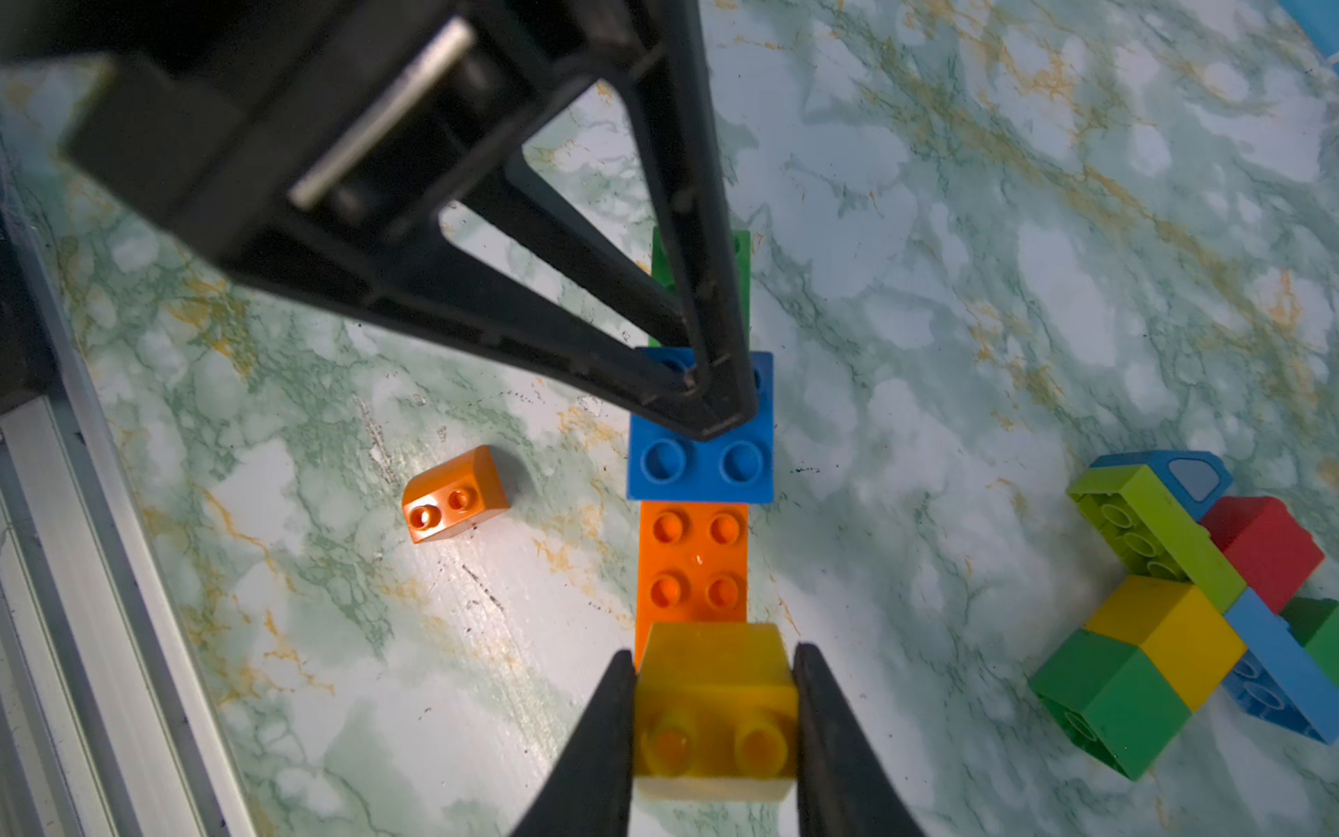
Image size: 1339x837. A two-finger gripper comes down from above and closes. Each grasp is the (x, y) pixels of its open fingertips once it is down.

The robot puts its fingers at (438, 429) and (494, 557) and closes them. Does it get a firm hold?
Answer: Yes

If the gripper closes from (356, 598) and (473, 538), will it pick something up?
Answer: No

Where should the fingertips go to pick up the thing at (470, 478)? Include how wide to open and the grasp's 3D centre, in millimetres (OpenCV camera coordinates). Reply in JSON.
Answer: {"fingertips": [[457, 594], [469, 397]], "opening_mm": 83, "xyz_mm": [-106, 35, 214]}

